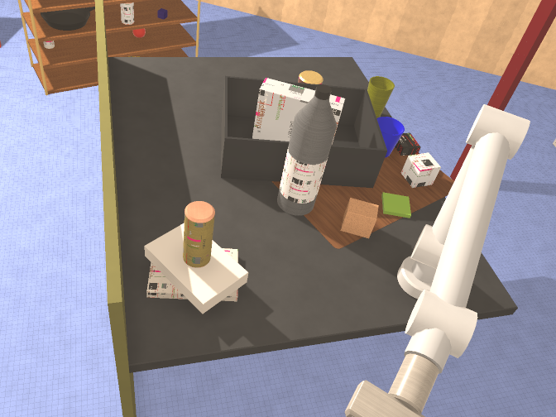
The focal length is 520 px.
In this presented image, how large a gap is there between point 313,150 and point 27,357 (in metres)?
1.28

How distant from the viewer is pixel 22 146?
95.45 inches

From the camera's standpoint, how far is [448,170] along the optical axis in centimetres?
279.4

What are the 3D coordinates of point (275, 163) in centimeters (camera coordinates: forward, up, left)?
(122.8, 10.6, 0.7)

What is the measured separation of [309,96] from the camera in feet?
4.15

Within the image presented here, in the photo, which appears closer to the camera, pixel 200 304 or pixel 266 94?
pixel 200 304

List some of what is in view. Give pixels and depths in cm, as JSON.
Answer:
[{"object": "can", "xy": [198, 233], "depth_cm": 91.6}, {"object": "box", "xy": [359, 218], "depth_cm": 114.6}, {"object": "tile", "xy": [395, 205], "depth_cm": 126.1}]

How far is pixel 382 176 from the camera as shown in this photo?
1.35 metres

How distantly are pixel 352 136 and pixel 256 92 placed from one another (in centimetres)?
29.1

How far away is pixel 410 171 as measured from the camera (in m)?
1.33

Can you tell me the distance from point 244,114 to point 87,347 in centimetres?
99.1

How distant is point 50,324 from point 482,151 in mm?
1554

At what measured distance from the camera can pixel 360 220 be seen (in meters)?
1.15

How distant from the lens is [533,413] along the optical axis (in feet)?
6.14

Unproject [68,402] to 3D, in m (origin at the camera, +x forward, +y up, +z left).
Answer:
(1.640, -0.616, 0.666)

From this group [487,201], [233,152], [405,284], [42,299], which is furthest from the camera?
[42,299]

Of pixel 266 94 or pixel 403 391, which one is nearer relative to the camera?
pixel 403 391

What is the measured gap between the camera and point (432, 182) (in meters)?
1.34
